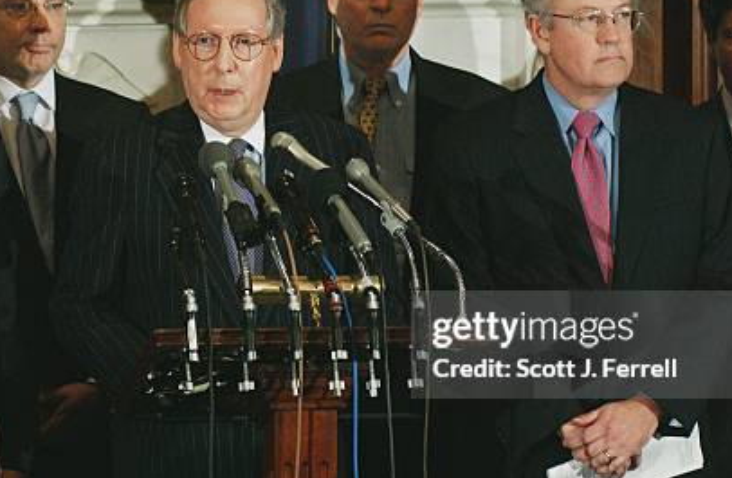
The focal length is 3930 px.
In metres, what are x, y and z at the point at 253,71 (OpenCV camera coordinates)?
(-0.24, -0.36, 8.31)

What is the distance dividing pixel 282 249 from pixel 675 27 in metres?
5.07

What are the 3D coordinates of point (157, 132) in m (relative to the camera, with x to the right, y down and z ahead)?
(-0.44, -0.22, 8.27)

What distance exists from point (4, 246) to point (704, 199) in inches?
60.6

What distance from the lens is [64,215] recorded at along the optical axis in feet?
31.5

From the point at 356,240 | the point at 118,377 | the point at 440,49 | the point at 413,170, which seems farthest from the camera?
the point at 440,49

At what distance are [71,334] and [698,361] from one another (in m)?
1.38

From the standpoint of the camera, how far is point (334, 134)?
8507mm

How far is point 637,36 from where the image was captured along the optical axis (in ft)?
40.0

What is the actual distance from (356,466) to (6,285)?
2.02 metres

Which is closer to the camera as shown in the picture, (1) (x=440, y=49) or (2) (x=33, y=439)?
(2) (x=33, y=439)

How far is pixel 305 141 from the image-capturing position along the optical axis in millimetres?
8381

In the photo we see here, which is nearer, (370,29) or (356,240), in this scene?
(356,240)

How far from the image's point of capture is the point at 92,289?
316 inches

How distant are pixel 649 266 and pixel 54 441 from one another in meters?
1.76

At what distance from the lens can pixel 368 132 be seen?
989 centimetres

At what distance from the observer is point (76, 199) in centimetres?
826

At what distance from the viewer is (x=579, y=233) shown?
8.29 metres

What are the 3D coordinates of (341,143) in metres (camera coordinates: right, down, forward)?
(-0.05, -0.21, 8.48)

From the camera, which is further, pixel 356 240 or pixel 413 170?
pixel 413 170

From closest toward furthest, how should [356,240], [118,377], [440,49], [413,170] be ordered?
1. [356,240]
2. [118,377]
3. [413,170]
4. [440,49]

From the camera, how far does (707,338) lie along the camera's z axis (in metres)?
8.36

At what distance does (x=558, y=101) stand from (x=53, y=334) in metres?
1.50
